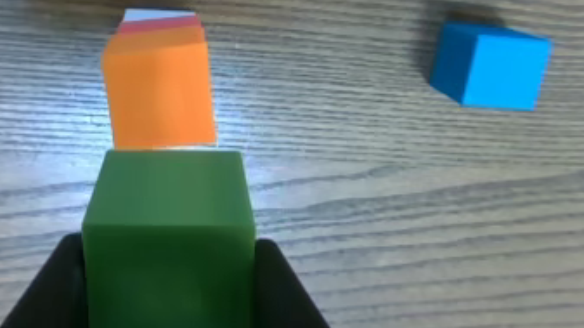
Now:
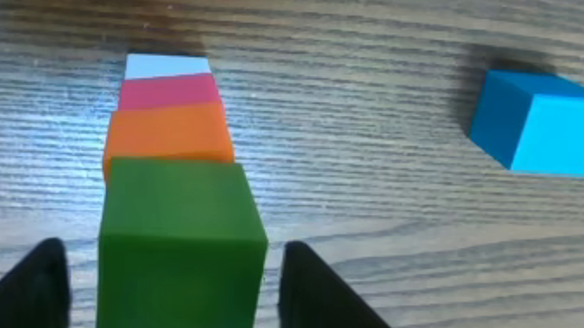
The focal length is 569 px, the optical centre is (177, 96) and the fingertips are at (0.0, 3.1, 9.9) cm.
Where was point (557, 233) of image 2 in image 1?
[516, 176]
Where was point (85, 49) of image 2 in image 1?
[89, 5]
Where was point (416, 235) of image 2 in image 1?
[388, 177]
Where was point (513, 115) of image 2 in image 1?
[467, 62]
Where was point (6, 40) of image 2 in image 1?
out of view
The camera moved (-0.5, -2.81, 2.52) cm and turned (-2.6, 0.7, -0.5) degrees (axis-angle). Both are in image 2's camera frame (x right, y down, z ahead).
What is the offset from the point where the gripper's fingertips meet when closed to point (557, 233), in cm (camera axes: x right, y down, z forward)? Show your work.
Same point in image 1: (516, 176)
Lens distortion: small
Corrected for the turn = (516, 176) rotated by (2.6, -0.7, 0.5) degrees = (504, 152)
Disparity in y = 152 - 233 = -81 px
Pixels from centre = 152 - 96 = 56 px
Depth = (focal length * move down - pixels from centre * move ahead) / disparity = (569 * (-2.81) - 56 * 2.52) / (-81) = (-1598.89 - 141.12) / (-81) = -1740.01 / (-81) = 21.5 cm
Right of the camera = (x - centre x) * depth / focal length = (557 - 177) * 21.5 / 569 = 14.4 cm
Down from the camera = (y - centre y) * depth / focal length = (233 - 96) * 21.5 / 569 = 5.2 cm
Offset = (right, down, depth) - fingertips = (14.4, 5.2, 21.5) - (0.0, 3.1, 9.9) = (14.4, 2.1, 11.6) cm
Between the fingers? no
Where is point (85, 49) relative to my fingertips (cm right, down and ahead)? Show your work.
Same point in image 1: (89, 5)
Lens distortion: small
Corrected for the turn = (89, 5) rotated by (2.6, -0.7, 0.5) degrees = (82, -23)
Disparity in y = -23 - 49 = -72 px
Pixels from centre = -23 - 96 = -119 px
Depth = (focal length * move down - pixels from centre * move ahead) / disparity = (569 * (-2.81) - (-119) * 2.52) / (-72) = (-1598.89 - (-299.88)) / (-72) = -1299.01 / (-72) = 18.0 cm
Right of the camera = (x - centre x) * depth / focal length = (85 - 177) * 18.0 / 569 = -2.9 cm
Down from the camera = (y - centre y) * depth / focal length = (49 - 96) * 18.0 / 569 = -1.5 cm
Offset = (right, down, depth) - fingertips = (-2.9, -1.5, 18.0) - (0.0, 3.1, 9.9) = (-2.9, -4.6, 8.1) cm
Between the fingers? no
